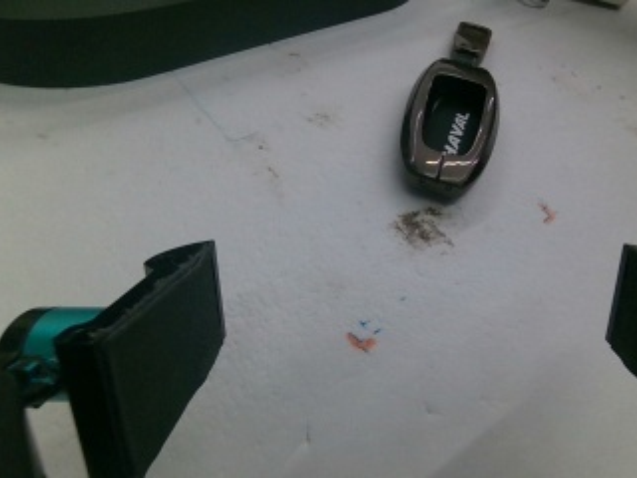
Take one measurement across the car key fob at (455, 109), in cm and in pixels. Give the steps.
Physical size ≈ 3.9 cm
Edges: (409, 100), (495, 117)
Apparent size = √((495 - 409)² + (117 - 100)²) = 88 px
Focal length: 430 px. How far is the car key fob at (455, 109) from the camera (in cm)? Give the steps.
Depth = focal length × physical size / apparent size = 430 × 3.9 / 88 = 19.1 cm
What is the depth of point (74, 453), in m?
0.10
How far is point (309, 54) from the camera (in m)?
0.23
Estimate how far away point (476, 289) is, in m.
0.15
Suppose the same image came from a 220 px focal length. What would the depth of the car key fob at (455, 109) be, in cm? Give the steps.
Depth = focal length × physical size / apparent size = 220 × 3.9 / 88 = 9.8 cm
